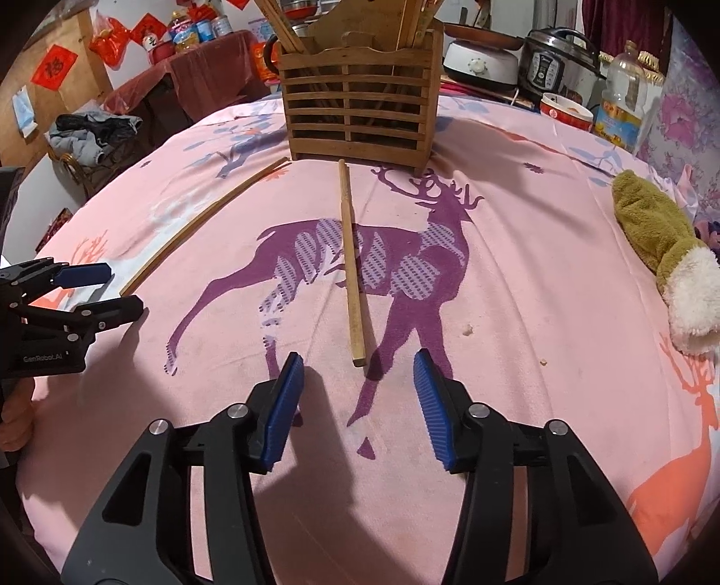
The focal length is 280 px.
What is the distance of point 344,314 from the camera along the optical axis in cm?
14.2

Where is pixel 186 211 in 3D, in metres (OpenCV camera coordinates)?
(-0.166, -0.073, 0.218)

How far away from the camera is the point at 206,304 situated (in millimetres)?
150

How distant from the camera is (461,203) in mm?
196

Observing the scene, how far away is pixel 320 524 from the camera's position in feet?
0.259

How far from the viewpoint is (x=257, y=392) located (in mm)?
88

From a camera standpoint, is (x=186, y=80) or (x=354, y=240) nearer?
(x=354, y=240)

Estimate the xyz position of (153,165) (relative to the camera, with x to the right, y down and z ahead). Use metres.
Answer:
(-0.345, -0.204, 0.332)

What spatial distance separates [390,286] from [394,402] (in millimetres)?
64

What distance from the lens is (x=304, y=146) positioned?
0.256 m

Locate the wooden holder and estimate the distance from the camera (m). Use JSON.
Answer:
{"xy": [360, 117], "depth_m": 0.218}

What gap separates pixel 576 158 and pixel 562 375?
36.0 cm

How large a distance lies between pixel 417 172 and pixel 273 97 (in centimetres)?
64.2

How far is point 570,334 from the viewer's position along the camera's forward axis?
0.402 feet

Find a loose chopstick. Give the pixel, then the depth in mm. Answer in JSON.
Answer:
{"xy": [352, 266], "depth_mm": 160}

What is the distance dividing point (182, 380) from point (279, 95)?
0.782 m

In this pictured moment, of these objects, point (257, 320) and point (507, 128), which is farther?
point (507, 128)

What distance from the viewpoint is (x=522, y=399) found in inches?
4.12

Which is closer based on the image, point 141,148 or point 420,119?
point 420,119
